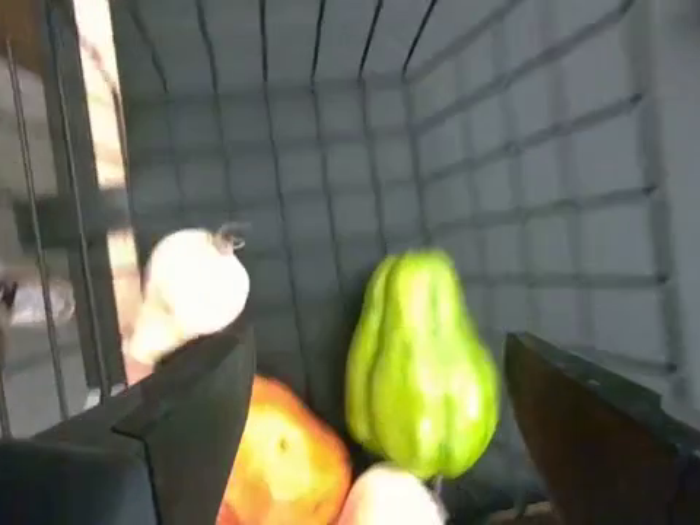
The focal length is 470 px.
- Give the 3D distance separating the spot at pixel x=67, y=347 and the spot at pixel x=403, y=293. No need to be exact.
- 18 centimetres
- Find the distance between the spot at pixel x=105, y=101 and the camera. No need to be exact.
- 25 centimetres
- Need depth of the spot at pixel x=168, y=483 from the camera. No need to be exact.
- 6 centimetres
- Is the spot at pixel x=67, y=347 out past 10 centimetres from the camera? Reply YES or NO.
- YES
